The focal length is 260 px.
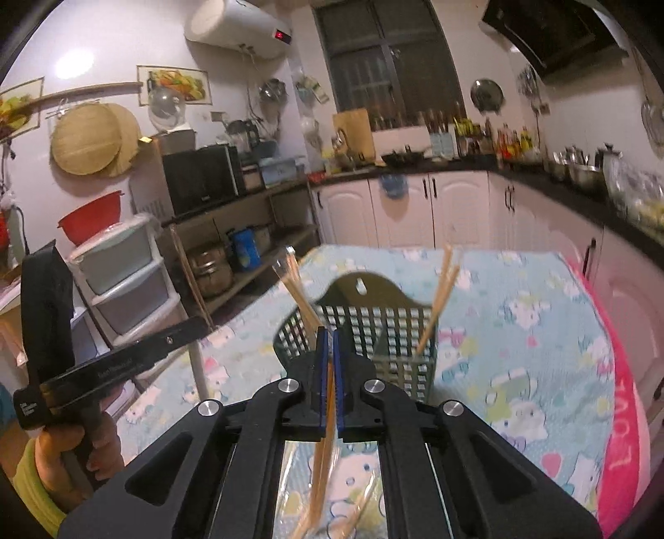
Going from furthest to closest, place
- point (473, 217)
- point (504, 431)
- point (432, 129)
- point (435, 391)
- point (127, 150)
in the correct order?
point (432, 129) > point (473, 217) > point (127, 150) > point (435, 391) > point (504, 431)

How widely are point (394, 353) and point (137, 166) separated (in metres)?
1.184

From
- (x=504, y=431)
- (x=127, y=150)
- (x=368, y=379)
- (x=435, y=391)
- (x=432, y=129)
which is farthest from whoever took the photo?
(x=432, y=129)

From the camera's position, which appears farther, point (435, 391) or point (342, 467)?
point (435, 391)

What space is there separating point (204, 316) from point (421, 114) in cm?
216.3

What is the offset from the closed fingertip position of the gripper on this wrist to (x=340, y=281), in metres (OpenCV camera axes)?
(0.011, -0.026, 0.161)

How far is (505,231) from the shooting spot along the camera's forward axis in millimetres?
1140

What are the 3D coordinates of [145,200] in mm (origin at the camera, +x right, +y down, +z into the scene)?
(-781, -308, 845)

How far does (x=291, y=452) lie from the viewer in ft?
0.794

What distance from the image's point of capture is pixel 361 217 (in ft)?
5.734

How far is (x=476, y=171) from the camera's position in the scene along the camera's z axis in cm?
133.0

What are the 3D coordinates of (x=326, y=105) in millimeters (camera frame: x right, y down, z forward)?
(-27, -1489, 1933)

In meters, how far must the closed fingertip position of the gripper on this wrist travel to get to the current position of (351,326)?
0.185

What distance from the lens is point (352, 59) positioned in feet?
5.819

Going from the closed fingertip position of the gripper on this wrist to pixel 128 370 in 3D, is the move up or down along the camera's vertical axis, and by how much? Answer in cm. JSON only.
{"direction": "down", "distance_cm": 2.0}

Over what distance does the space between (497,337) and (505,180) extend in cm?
110.2

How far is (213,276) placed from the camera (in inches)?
38.17

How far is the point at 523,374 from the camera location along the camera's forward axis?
0.808ft

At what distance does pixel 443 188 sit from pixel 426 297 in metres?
1.259

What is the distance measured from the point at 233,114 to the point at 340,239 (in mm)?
1237

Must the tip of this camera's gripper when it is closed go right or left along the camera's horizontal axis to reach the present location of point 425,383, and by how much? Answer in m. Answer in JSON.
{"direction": "right", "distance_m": 0.093}

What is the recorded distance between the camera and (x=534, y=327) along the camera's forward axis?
314mm

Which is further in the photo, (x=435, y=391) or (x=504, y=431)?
(x=435, y=391)

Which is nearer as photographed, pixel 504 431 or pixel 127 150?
pixel 504 431

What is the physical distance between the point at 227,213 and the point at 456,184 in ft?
4.829

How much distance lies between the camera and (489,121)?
1493 mm

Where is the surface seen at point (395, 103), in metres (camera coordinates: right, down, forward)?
(0.576, -1.489, 1.836)
